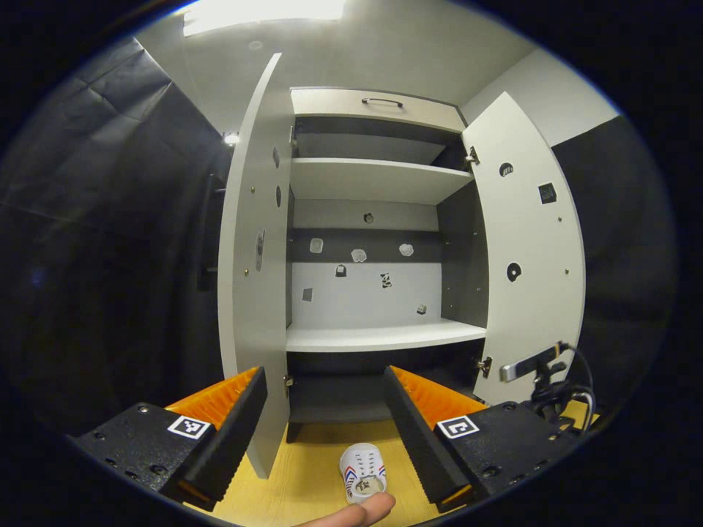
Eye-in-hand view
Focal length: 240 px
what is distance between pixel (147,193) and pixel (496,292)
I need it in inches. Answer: About 37.7 in.
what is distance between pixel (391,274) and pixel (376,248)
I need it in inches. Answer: About 4.1 in.
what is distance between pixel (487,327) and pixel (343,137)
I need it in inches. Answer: About 26.5 in.
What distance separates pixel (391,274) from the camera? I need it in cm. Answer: That's 71.9 cm.
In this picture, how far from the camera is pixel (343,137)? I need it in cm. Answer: Roughly 58.4 cm.
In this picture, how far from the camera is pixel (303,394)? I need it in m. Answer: 0.499 m or so.
